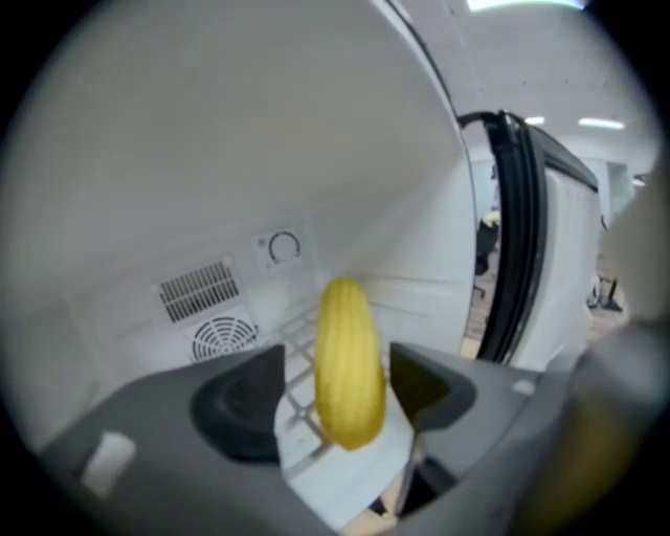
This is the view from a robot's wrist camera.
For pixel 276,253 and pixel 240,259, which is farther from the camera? Pixel 276,253.
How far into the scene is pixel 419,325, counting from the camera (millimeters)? 158 millimeters.
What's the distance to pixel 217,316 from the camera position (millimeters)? 152 millimeters.
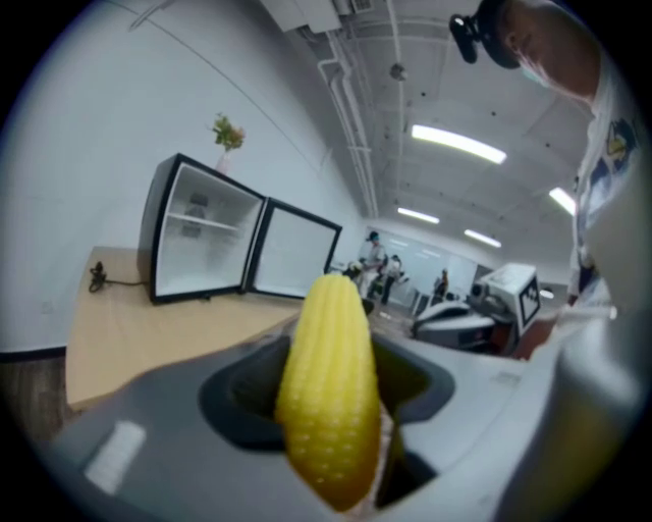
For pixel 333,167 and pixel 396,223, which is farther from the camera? Pixel 396,223.
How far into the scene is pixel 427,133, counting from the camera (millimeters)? 1344 millimeters.
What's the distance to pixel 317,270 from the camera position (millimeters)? 831 millimeters.
